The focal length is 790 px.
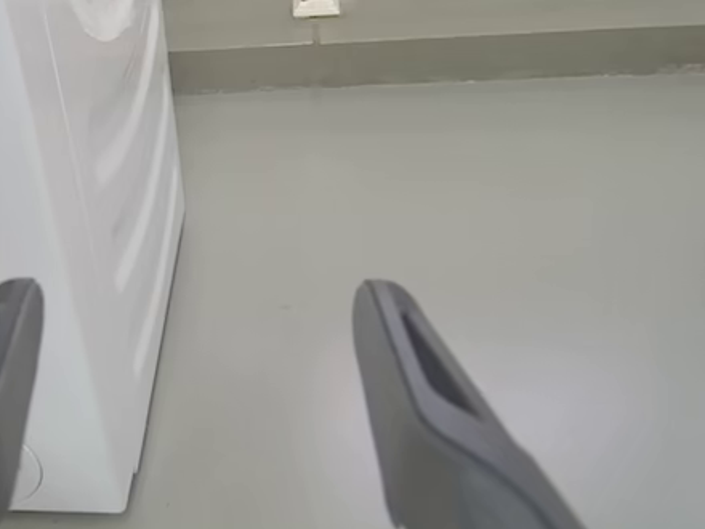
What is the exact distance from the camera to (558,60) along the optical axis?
4.271 feet

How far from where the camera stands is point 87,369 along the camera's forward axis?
50.6 cm

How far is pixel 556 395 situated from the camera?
0.78m

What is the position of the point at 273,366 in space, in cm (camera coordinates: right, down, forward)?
(-8.1, 10.2, 78.7)

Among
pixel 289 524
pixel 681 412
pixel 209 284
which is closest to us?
pixel 289 524

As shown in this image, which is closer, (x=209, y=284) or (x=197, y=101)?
(x=209, y=284)

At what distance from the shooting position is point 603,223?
100.5cm

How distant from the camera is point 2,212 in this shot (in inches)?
16.67

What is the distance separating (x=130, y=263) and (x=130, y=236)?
2.3 centimetres

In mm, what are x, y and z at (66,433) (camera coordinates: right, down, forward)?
(-205, 123, 540)

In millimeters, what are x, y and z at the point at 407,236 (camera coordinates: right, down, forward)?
(60, -34, 972)

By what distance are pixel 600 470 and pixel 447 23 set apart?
0.81m

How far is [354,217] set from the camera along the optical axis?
100.3cm

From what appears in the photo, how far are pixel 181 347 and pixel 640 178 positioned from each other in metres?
0.63

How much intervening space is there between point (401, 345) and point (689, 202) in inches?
40.23

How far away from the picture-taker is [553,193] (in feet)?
3.46

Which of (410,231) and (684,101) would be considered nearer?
(410,231)

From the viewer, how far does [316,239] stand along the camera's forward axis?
3.153 feet

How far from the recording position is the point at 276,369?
2.570 feet

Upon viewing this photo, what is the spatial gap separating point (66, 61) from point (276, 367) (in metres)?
0.41

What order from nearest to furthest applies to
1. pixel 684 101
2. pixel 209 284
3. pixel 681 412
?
pixel 681 412 < pixel 209 284 < pixel 684 101

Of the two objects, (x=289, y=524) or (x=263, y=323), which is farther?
(x=263, y=323)

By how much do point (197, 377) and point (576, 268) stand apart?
1.431ft
